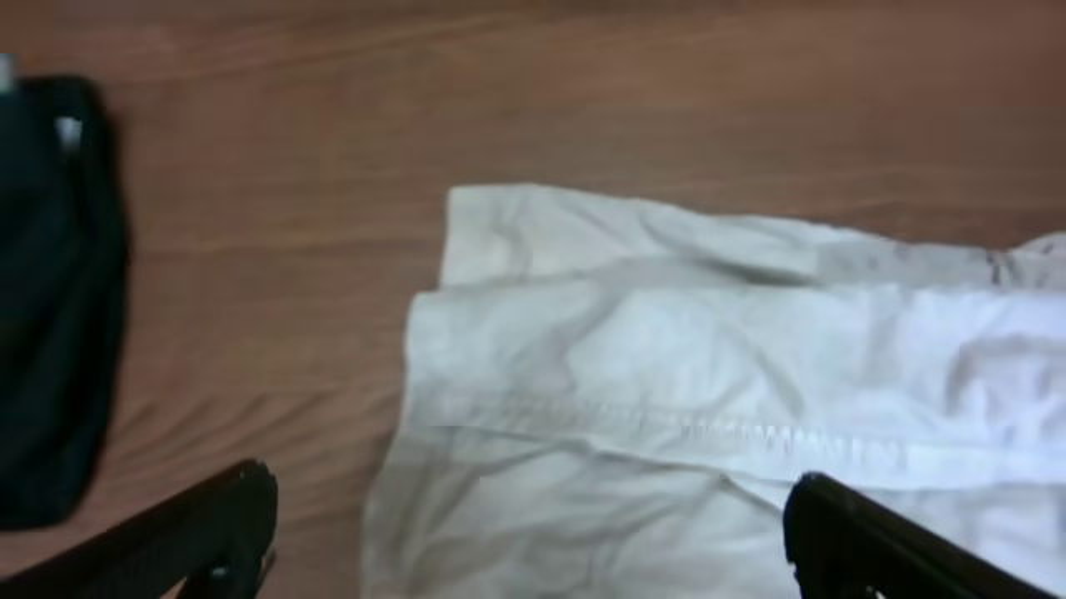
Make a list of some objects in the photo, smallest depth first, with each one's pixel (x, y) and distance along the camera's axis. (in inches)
- black fabric bag: [64, 260]; 11.5 in
- white cloth garment: [610, 398]; 12.1 in

